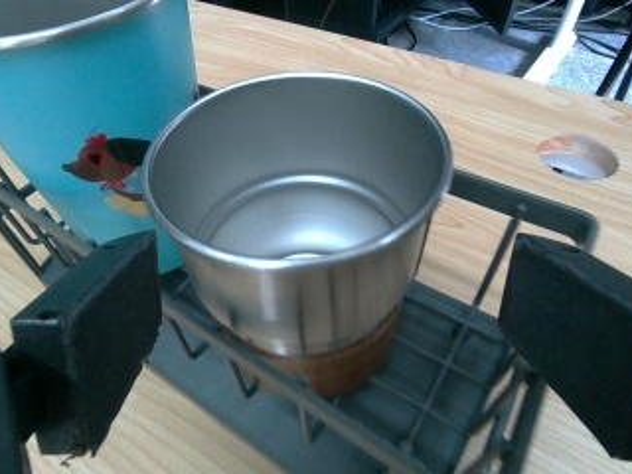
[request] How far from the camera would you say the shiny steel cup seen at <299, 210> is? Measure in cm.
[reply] About 15.6 cm.
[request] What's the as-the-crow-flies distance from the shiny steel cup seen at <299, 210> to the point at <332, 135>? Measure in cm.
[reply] Around 2.9 cm.
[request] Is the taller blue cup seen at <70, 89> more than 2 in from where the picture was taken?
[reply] yes
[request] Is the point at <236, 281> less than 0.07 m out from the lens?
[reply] no
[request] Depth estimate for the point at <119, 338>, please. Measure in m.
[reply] Its depth is about 0.072 m.
